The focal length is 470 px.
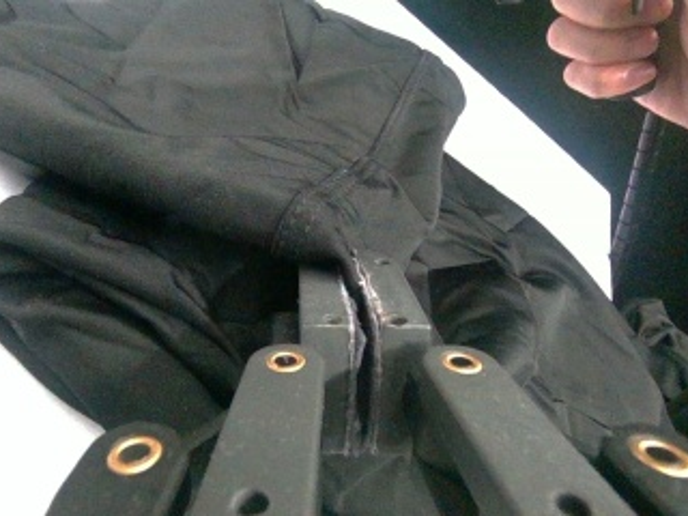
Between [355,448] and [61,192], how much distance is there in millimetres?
89

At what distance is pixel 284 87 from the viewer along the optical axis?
0.193 meters

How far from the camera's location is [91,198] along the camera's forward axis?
0.355 ft

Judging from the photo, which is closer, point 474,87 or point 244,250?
point 244,250

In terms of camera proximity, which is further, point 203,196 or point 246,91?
point 246,91

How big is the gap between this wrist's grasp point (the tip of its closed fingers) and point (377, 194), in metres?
0.070

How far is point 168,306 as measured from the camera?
3.79 inches

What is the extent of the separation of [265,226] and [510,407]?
0.210 feet

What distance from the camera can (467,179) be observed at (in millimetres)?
255

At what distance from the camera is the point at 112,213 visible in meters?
0.110

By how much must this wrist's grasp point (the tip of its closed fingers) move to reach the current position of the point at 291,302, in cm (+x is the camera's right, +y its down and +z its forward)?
(-1.3, 0.4, 0.6)

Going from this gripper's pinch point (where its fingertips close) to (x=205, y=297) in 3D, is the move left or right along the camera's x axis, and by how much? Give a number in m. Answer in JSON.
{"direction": "left", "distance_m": 0.032}

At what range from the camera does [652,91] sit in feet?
0.817

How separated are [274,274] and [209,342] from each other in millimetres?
27

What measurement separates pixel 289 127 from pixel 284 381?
0.134m

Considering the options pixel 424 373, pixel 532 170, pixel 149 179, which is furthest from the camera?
pixel 532 170

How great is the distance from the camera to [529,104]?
1.301ft

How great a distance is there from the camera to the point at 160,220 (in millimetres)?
112

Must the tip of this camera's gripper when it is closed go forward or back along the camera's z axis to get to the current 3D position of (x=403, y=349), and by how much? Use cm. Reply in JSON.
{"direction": "back", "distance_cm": 3.2}

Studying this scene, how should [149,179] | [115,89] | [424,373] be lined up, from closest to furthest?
[424,373], [149,179], [115,89]

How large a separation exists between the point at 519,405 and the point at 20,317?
0.282 ft

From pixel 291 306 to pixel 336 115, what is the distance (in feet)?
0.352

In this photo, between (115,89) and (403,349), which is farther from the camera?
(115,89)

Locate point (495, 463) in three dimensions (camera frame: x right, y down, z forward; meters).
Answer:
(0.017, 0.023, 0.054)

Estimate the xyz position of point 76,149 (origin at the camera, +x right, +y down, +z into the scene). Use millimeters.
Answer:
(-60, -25, 100)

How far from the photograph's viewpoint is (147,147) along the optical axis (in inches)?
4.31

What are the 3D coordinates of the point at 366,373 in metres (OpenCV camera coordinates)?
(0.004, 0.021, 0.084)
